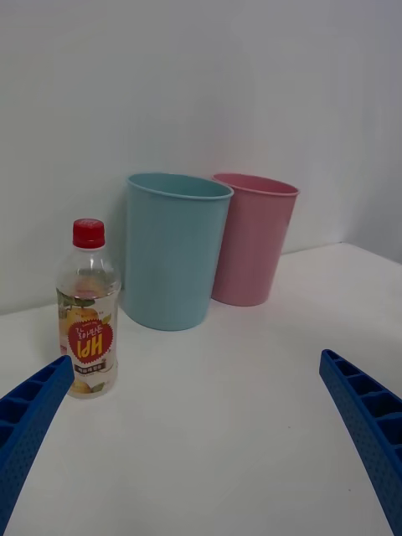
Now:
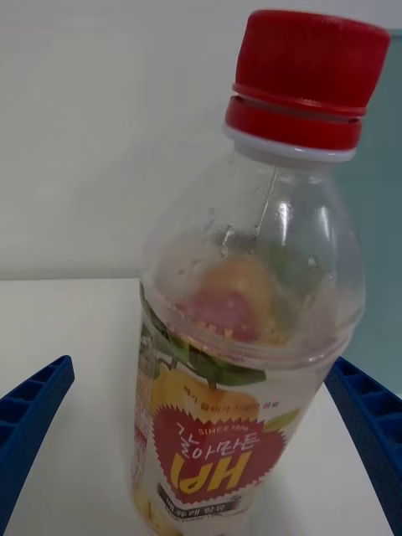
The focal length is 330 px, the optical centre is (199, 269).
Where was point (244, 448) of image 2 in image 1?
[98, 332]
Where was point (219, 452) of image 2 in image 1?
[90, 334]
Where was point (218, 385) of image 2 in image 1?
[84, 307]
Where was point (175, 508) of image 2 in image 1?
[82, 369]
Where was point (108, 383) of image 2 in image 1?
[37, 357]
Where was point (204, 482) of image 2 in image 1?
[89, 350]
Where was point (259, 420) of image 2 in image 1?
[99, 319]
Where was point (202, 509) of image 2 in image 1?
[92, 367]
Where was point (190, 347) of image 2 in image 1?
[74, 298]
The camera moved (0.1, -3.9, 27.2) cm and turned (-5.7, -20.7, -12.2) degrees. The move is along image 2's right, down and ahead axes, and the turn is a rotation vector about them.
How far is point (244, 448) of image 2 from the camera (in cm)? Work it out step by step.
Match in image 1: (98, 332)
Lens distortion: small
Without the rotation = (98, 332) rotated by (5.7, 20.7, 12.2) degrees = (213, 287)
Disparity in y = 287 - 448 = -161 px
Pixels from centre = 287 - 269 = 18 px
Depth = (focal length · move down - pixels from centre · move ahead) / disparity = (330 · (-3.9) - 18 · 27.2) / (-161) = (-1287 - 489.6) / (-161) = -1776.6 / (-161) = 11.0 cm
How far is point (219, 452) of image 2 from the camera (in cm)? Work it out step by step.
Match in image 1: (90, 334)
Lens distortion: small
Without the rotation = (90, 334) rotated by (5.7, 20.7, 12.2) degrees = (206, 287)
Disparity in y = 287 - 452 = -165 px
Pixels from centre = 287 - 269 = 18 px
Depth = (focal length · move down - pixels from centre · move ahead) / disparity = (330 · (-3.9) - 18 · 27.2) / (-165) = (-1287 - 489.6) / (-165) = -1776.6 / (-165) = 10.8 cm
